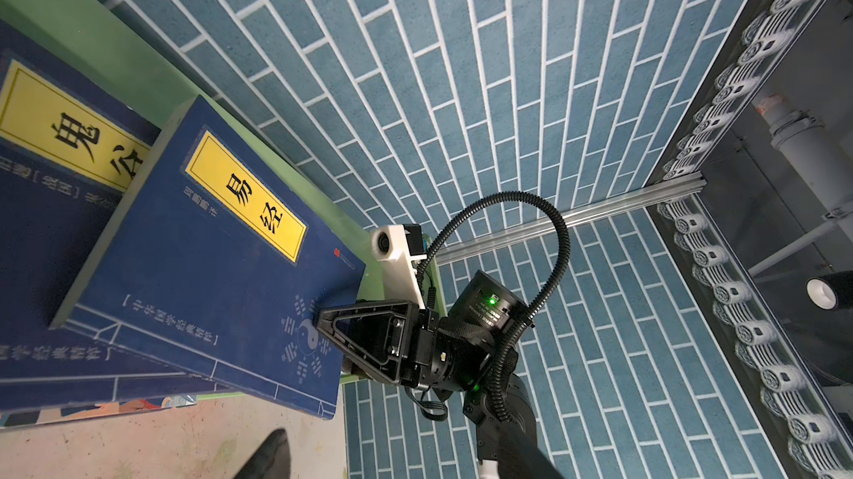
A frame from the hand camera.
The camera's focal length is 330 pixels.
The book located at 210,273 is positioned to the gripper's left.
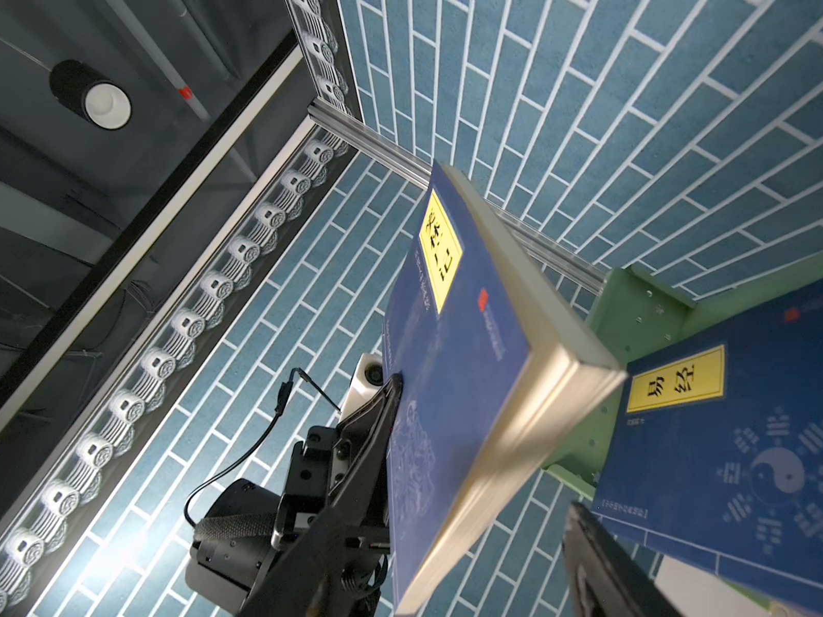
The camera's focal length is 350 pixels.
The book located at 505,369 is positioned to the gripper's right.
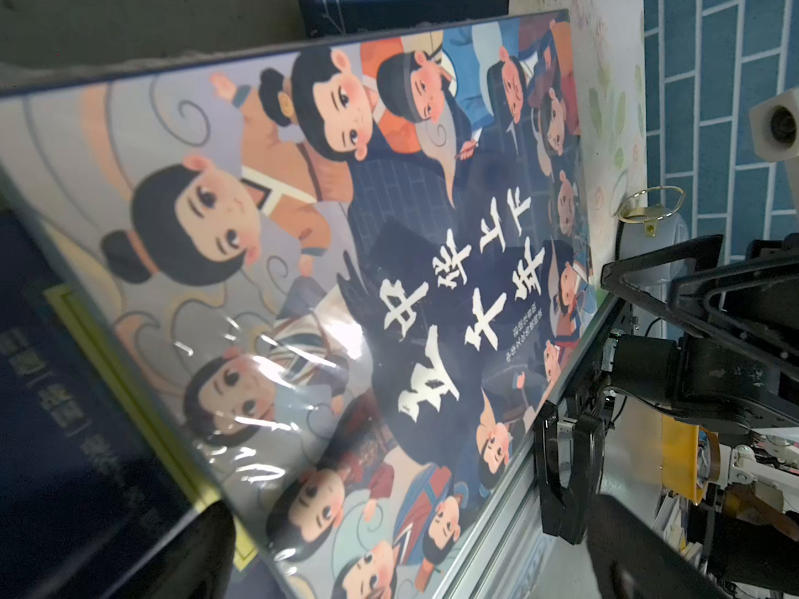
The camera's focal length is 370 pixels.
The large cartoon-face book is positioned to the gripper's left.
